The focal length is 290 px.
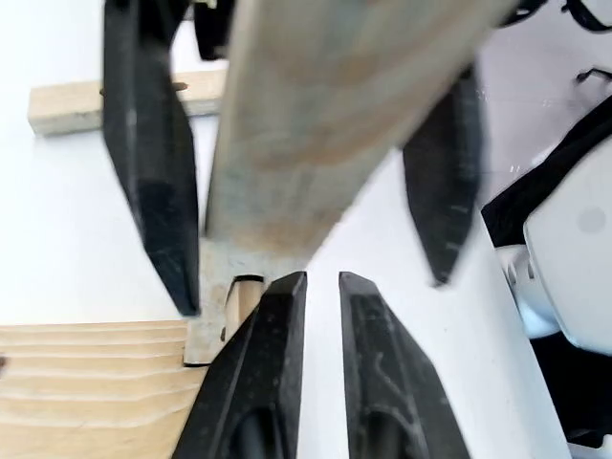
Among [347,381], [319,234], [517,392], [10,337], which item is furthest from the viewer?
[517,392]

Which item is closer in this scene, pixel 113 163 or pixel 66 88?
pixel 113 163

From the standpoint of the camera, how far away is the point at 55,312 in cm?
20.1

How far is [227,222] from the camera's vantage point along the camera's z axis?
0.087 metres

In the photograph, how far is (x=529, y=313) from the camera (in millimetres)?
293

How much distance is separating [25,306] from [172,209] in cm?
21.7

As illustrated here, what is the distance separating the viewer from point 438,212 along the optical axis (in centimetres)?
7.8

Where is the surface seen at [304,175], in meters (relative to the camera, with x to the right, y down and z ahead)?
(-0.003, -0.019, 0.073)

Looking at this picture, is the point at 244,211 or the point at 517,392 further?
the point at 517,392

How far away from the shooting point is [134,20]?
0.221ft

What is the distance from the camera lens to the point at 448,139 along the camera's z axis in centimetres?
7.4

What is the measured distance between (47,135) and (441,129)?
0.315 m

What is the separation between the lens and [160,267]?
0.071 meters

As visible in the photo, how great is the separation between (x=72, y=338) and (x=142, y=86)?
0.200 metres

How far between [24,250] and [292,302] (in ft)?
0.822

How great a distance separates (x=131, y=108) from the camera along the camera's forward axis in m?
0.066

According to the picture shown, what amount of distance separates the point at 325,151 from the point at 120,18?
0.191 feet

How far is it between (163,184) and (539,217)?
295 millimetres

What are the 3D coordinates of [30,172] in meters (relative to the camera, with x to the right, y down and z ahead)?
(-0.228, -0.063, 0.230)

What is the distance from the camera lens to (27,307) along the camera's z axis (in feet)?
0.652

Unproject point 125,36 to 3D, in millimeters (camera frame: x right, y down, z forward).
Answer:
(-44, -50, 67)

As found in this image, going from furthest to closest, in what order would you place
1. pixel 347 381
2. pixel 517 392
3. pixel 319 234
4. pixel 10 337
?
pixel 517 392, pixel 10 337, pixel 319 234, pixel 347 381
